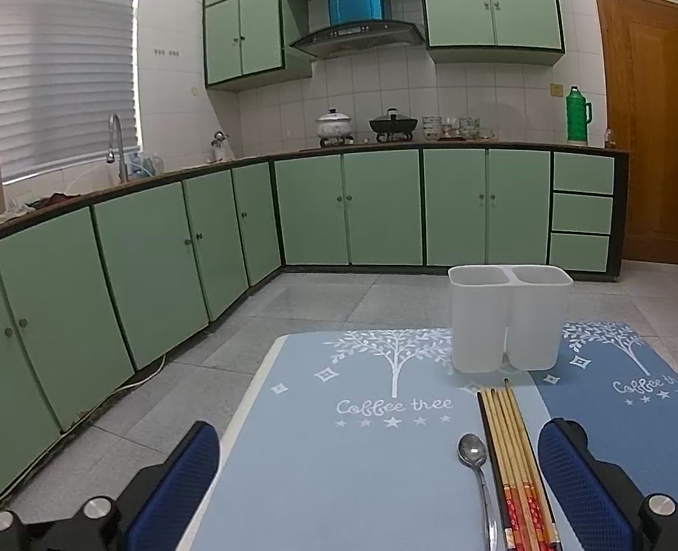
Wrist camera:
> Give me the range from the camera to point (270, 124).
About 291.9 centimetres.
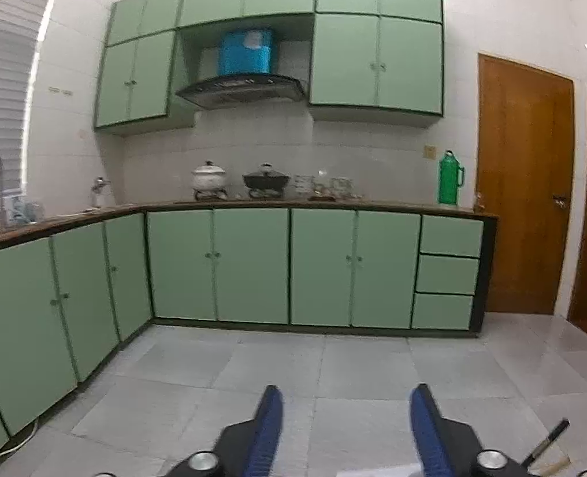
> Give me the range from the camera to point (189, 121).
About 246.6 centimetres.
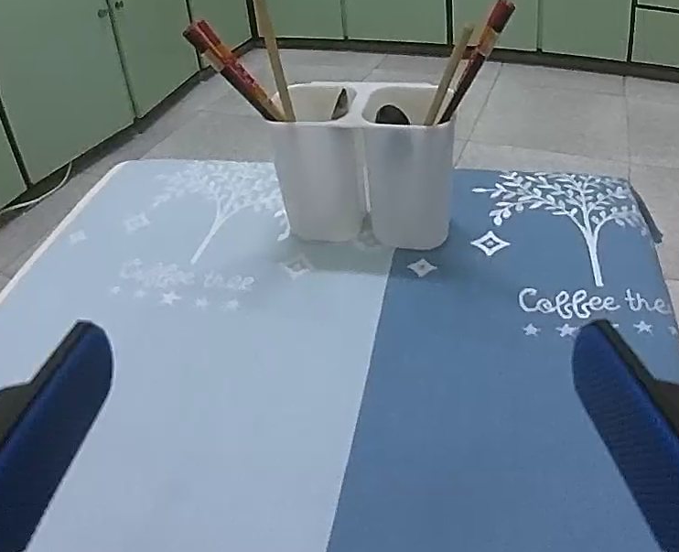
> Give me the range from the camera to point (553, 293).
About 41.9 centimetres.
